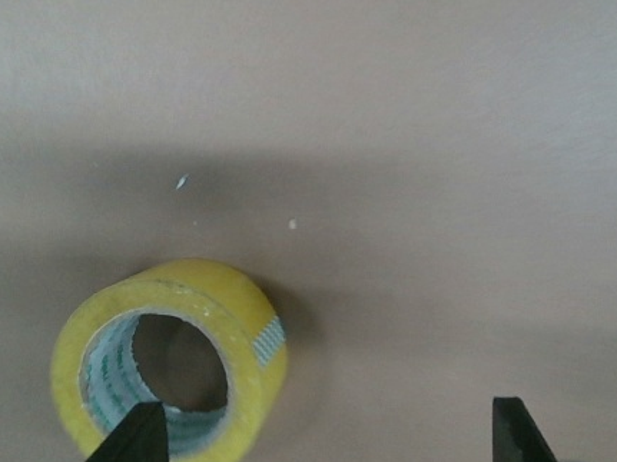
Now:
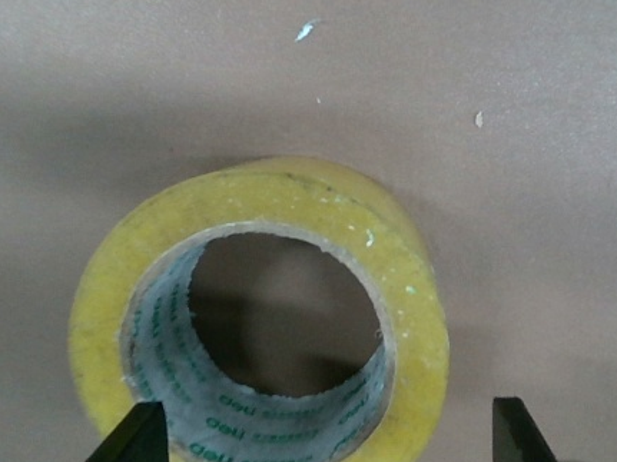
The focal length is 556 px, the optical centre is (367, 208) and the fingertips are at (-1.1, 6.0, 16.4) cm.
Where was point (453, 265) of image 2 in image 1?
[292, 315]
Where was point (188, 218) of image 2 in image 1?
[108, 309]
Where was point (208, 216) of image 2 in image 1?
[118, 307]
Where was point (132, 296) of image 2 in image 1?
[83, 357]
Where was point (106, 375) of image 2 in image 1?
[73, 404]
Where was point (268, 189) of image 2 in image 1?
[149, 289]
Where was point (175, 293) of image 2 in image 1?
[120, 351]
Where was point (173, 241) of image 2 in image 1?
[101, 323]
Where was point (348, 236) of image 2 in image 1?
[195, 311]
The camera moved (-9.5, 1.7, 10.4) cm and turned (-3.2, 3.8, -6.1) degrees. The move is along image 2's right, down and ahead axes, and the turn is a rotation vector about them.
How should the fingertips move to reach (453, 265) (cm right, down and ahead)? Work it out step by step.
Same point in image 1: (292, 315)
Lens distortion: small
With the camera's turn undone = (292, 315) rotated by (3.2, -3.8, 6.1) degrees = (246, 274)
Parallax in x = 246 - 453 = -207 px
Pixels from centre = 246 - 367 = -121 px
Depth = (focal length * move right - pixels from centre * move ahead) / parallax = (556 * (-9.5) - (-121) * 10.4) / (-207) = (-5282 - (-1258.4)) / (-207) = -4023.6 / (-207) = 19.4 cm
Right of the camera = (x - centre x) * depth / focal length = (453 - 367) * 19.4 / 556 = 3.0 cm
Down from the camera = (y - centre y) * depth / focal length = (265 - 208) * 19.4 / 556 = 2.0 cm
From the fingertips = (right, down, depth) - fingertips = (3.0, 2.0, 19.4) - (-1.1, 6.0, 16.4) = (4.1, -4.0, 3.0) cm
Would closing now pinch that exact spot? no
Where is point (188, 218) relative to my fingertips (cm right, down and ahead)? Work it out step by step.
Same point in image 1: (108, 309)
Lens distortion: small
With the camera's turn undone = (108, 309) rotated by (3.2, -3.8, 6.1) degrees = (56, 249)
Parallax in x = 56 - 188 = -132 px
Pixels from centre = 56 - 367 = -311 px
Depth = (focal length * move right - pixels from centre * move ahead) / parallax = (556 * (-9.5) - (-311) * 10.4) / (-132) = (-5282 - (-3234.4)) / (-132) = -2047.6 / (-132) = 15.5 cm
Right of the camera = (x - centre x) * depth / focal length = (188 - 367) * 15.5 / 556 = -5.0 cm
Down from the camera = (y - centre y) * depth / focal length = (218 - 208) * 15.5 / 556 = 0.3 cm
From the fingertips = (right, down, depth) - fingertips = (-5.0, 0.3, 15.5) - (-1.1, 6.0, 16.4) = (-3.9, -5.7, -0.9) cm
Would closing now pinch that exact spot? no
